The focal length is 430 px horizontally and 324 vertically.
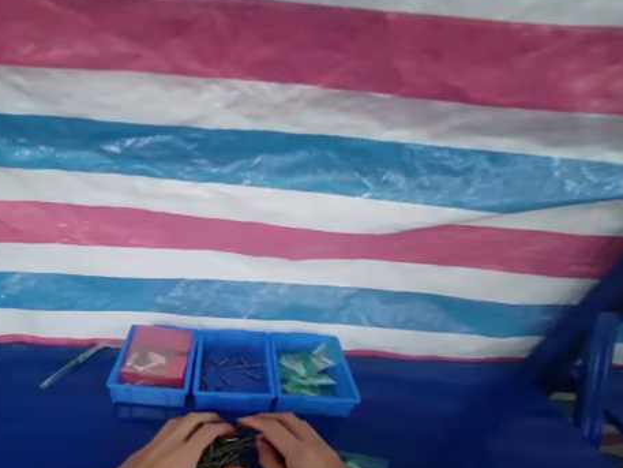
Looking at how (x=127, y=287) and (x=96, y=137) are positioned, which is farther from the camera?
(x=127, y=287)

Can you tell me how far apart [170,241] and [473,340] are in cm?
46.0

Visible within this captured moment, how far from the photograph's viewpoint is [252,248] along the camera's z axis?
563 mm

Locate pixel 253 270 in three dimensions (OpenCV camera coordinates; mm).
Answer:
(-76, 64, 574)

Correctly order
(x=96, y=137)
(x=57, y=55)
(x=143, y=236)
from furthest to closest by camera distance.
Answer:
(x=143, y=236), (x=96, y=137), (x=57, y=55)

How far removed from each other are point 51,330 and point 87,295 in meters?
0.090

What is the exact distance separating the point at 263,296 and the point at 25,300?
34.1 cm

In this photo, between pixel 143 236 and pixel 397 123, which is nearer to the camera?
pixel 397 123

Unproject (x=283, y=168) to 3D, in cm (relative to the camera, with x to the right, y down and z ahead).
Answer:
(-3.3, -9.2, 49.3)

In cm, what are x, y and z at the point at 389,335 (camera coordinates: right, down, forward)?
(11.1, 19.3, 63.5)

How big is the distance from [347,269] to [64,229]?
1.243 feet

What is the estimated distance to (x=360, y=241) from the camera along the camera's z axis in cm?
58.3

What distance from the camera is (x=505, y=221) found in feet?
1.851

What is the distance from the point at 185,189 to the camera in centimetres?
49.5

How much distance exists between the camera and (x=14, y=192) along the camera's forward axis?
1.528 ft

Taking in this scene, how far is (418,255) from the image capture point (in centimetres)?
59.8

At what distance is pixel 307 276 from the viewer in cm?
59.2

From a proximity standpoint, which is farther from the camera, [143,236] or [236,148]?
[143,236]

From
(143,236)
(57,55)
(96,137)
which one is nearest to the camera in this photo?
(57,55)

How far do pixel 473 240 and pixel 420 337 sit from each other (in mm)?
192

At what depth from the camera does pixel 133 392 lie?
17.25 inches

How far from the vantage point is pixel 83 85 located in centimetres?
41.0

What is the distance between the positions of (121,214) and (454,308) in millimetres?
472
